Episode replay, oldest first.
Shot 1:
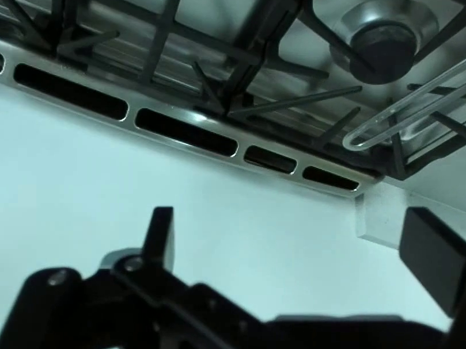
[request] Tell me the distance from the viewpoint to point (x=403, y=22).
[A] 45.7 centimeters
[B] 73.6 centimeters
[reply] [A] 45.7 centimeters
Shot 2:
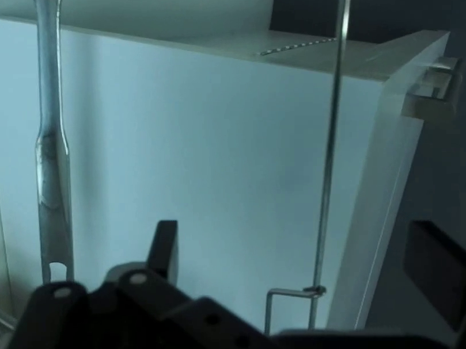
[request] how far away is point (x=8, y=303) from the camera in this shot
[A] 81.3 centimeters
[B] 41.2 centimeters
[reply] [B] 41.2 centimeters
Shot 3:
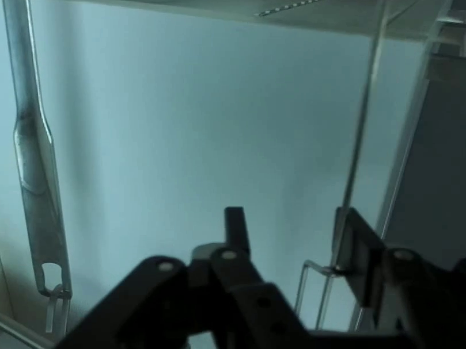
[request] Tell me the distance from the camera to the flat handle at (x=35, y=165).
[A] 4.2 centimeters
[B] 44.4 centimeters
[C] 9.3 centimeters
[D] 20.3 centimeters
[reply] [D] 20.3 centimeters
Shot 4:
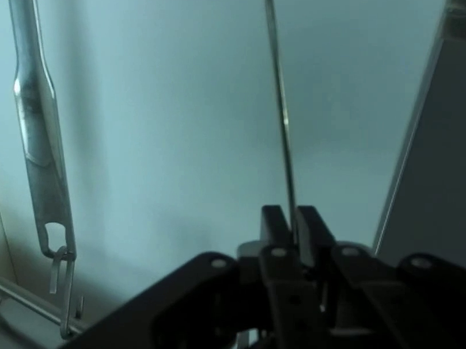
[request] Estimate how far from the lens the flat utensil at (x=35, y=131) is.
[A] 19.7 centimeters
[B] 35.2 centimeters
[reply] [A] 19.7 centimeters
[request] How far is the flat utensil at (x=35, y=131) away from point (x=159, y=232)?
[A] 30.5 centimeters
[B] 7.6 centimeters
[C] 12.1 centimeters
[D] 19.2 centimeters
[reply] [C] 12.1 centimeters
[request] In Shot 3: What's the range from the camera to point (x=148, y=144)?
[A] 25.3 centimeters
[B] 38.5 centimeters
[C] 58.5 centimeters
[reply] [A] 25.3 centimeters
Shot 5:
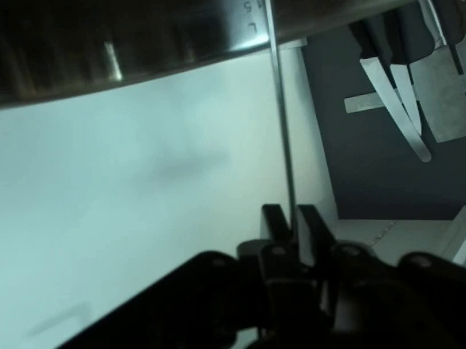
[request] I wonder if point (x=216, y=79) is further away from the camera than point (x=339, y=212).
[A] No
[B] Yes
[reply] [A] No
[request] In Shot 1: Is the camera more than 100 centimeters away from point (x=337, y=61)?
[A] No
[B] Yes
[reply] [A] No
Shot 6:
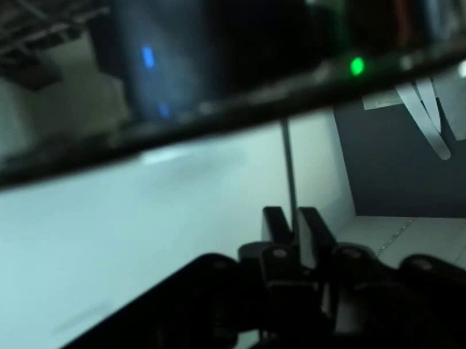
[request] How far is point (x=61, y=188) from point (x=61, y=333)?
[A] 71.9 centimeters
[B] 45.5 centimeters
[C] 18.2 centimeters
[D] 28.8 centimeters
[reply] [C] 18.2 centimeters
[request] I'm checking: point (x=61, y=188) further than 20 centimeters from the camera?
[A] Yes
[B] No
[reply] [A] Yes
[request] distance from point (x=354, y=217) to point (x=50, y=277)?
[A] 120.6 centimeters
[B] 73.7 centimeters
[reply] [B] 73.7 centimeters
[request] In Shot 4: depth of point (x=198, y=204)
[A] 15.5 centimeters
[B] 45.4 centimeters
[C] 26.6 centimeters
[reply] [C] 26.6 centimeters
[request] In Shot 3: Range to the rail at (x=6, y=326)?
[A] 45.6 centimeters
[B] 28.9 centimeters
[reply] [B] 28.9 centimeters
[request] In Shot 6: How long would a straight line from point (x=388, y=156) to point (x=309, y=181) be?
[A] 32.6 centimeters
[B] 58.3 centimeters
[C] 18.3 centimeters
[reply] [C] 18.3 centimeters
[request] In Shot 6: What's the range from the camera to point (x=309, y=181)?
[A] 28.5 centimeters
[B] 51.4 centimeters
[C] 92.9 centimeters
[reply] [C] 92.9 centimeters
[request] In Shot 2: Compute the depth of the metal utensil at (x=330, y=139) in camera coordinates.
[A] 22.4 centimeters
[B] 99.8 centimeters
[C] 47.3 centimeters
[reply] [A] 22.4 centimeters
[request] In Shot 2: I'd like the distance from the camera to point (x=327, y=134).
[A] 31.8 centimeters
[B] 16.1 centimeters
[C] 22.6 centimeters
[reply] [C] 22.6 centimeters
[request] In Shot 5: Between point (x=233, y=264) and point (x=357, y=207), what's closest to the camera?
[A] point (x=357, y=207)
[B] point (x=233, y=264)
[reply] [B] point (x=233, y=264)
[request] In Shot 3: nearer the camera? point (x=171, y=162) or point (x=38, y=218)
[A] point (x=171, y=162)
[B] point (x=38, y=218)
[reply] [B] point (x=38, y=218)
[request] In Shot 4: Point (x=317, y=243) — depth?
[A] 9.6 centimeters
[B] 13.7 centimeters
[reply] [B] 13.7 centimeters
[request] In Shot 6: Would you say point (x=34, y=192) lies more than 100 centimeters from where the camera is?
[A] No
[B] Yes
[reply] [A] No
